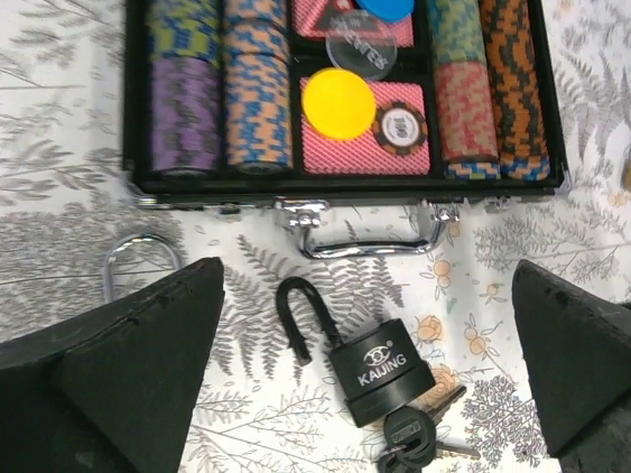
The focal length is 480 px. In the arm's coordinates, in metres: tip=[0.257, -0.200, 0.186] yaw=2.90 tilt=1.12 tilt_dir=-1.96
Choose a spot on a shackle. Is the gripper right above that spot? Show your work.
Shackle: at (294, 283)
Going straight down, the gripper lands at: (292, 292)
Offset right in the image ≈ 0.001 m
Offset up in the image ≈ 0.006 m
Image right, in the arm's axes = (cos(yaw), sin(yaw)) = (cos(2.90), sin(2.90)) = (-0.971, 0.239)
Image up, in the arm's axes = (-sin(yaw), cos(yaw)) = (-0.239, -0.971)
Move = offset right · image right + offset up · image up = 0.001 · (-0.971, 0.239) + 0.006 · (-0.239, -0.971) = (-0.002, -0.006) m
New position = tip + move = (0.257, -0.200) + (-0.002, -0.006) = (0.255, -0.206) m
Distance to move = √((-0.002)² + (-0.006)²) = 0.006 m
Lined up (within 0.02 m)? 0.006 < 0.02, so yes
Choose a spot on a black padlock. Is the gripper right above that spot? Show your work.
Black padlock: at (383, 372)
Going straight down, the gripper lands at: (292, 292)
Offset right in the image ≈ 0.056 m
Offset up in the image ≈ -0.048 m
Image right, in the arm's axes = (cos(yaw), sin(yaw)) = (cos(2.90), sin(2.90)) = (-0.971, 0.239)
Image up, in the arm's axes = (-sin(yaw), cos(yaw)) = (-0.239, -0.971)
Move = offset right · image right + offset up · image up = 0.056 · (-0.971, 0.239) + (-0.048) · (-0.239, -0.971) = (-0.043, 0.060) m
New position = tip + move = (0.257, -0.200) + (-0.043, 0.060) = (0.214, -0.140) m
Distance to move = √((-0.043)² + 0.060²) = 0.074 m
Lined up (within 0.02 m)? 0.074 ≥ 0.02, so no
